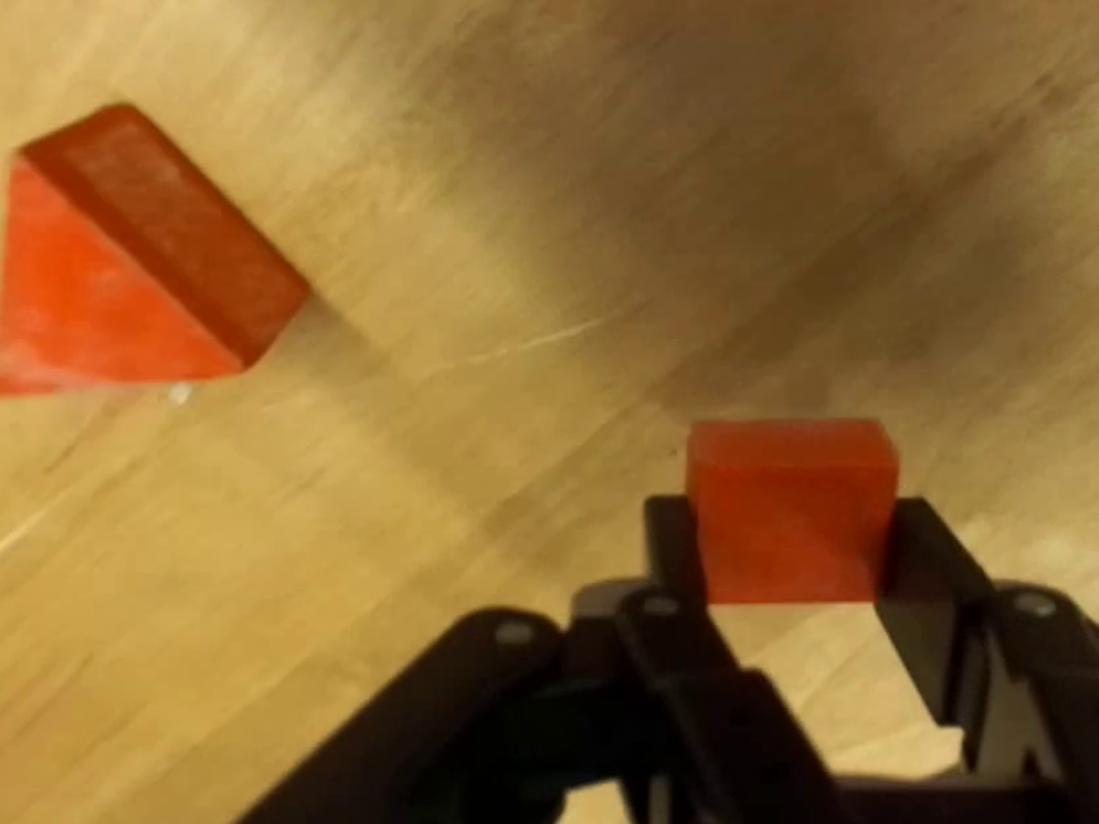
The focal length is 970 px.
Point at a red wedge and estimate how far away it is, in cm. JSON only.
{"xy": [141, 273], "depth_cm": 15.4}
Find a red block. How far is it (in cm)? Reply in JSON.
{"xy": [793, 530], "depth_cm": 16.3}
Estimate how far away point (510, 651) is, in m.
0.114
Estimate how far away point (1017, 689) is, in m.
0.109
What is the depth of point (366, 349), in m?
0.205
